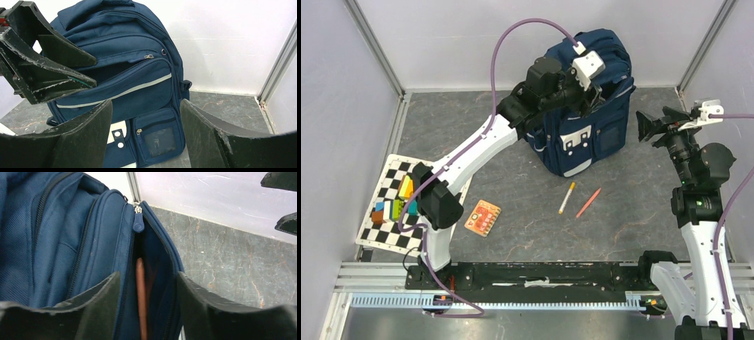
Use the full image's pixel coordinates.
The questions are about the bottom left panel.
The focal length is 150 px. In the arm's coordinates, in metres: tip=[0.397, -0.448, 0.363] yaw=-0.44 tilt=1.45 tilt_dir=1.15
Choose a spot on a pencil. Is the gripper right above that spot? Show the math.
Pencil: pixel (141, 301)
Going straight down, the gripper lands at: (151, 282)
Gap right in the image ≈ -0.013 m
Gap up in the image ≈ -0.018 m
Image right, in the arm's axes = (cos(yaw), sin(yaw)) = (cos(-0.44), sin(-0.44)) = (0.905, -0.426)
Image up, in the arm's axes = (-sin(yaw), cos(yaw)) = (0.426, 0.905)
Move = gap right × image right + gap up × image up = -0.013 × (0.905, -0.426) + (-0.018) × (0.426, 0.905) = (-0.019, -0.011) m
Goal = tip + move = (0.397, -0.448) + (-0.019, -0.011) = (0.378, -0.459) m
Length of the move = √((-0.019)² + (-0.011)²) = 0.022 m
Lined up (within 0.02 m)? 0.022 ≥ 0.02, so no
